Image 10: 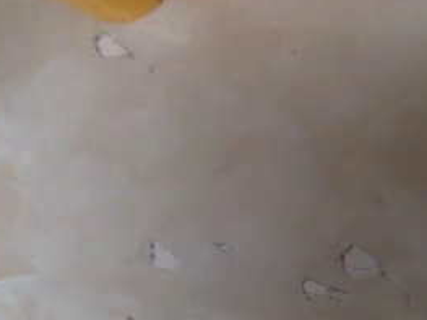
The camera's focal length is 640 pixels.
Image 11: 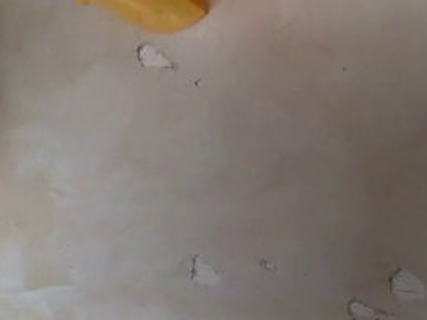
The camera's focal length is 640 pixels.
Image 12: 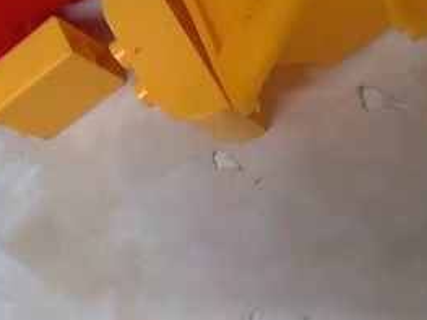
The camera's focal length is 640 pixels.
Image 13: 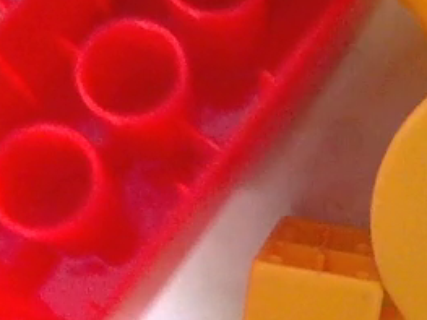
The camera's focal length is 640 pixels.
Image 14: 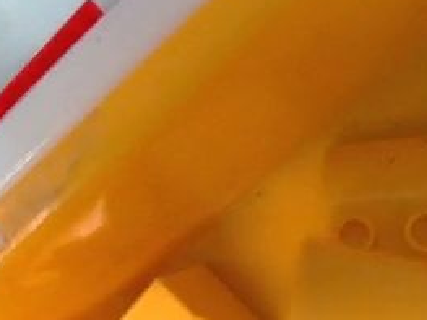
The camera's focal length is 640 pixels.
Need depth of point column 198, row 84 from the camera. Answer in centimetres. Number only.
10.7
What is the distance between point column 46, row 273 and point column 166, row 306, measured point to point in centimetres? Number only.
3.1
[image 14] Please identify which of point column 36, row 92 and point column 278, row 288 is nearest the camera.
point column 36, row 92
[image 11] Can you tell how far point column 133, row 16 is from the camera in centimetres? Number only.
15.1
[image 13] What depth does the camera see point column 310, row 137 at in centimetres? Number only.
10.2
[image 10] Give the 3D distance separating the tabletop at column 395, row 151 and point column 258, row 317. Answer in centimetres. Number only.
4.8
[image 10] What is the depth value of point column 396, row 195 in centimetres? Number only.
13.4
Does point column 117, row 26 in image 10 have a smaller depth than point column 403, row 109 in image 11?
no
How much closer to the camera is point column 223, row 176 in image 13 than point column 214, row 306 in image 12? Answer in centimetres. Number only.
12.4
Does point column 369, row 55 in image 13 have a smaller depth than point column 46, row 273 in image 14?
yes
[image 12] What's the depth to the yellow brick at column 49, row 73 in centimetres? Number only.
20.9
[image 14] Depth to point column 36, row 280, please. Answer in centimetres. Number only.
13.2
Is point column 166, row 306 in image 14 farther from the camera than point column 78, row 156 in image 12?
no
